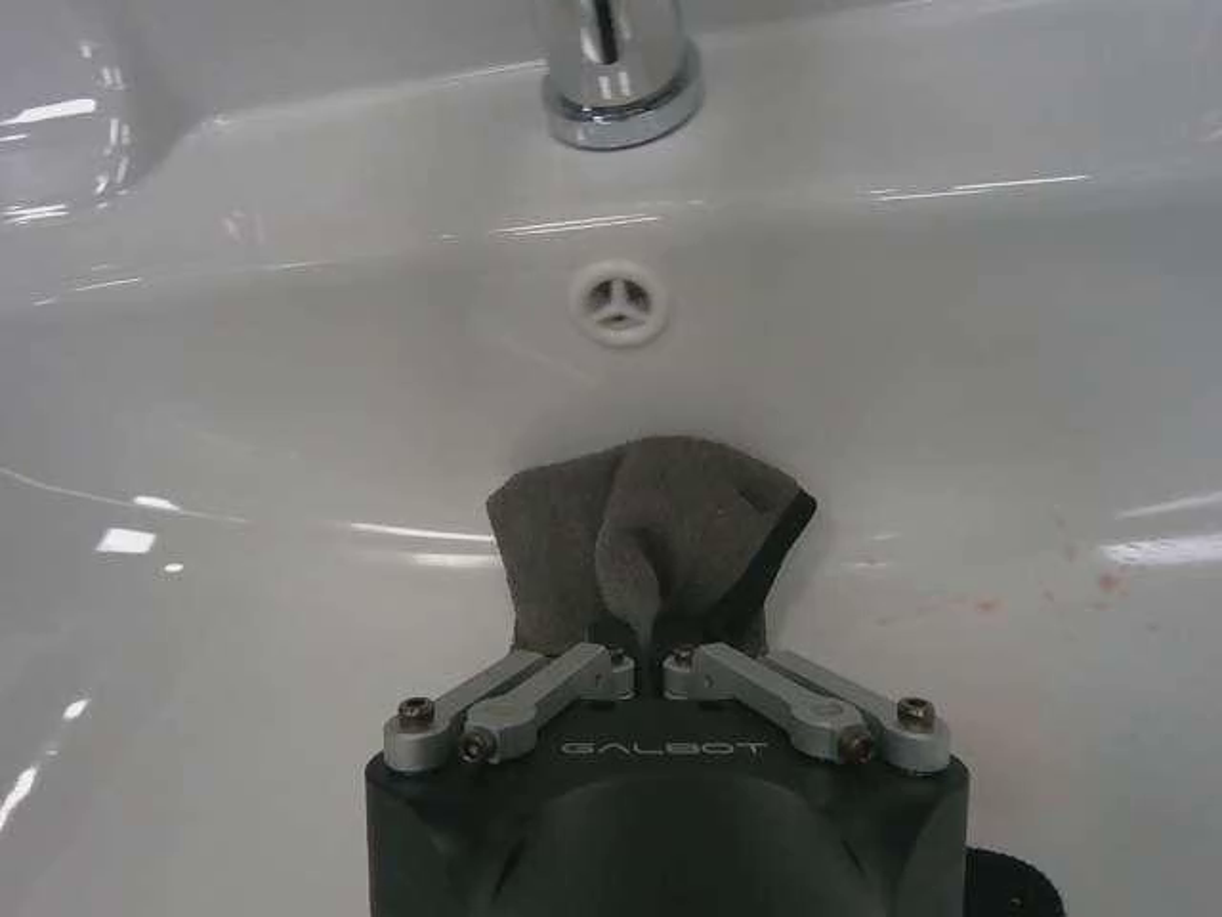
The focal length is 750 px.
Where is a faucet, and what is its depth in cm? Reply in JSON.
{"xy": [615, 88], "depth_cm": 21.5}
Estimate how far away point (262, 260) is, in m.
0.236
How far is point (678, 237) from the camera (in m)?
0.205
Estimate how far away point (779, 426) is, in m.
0.230
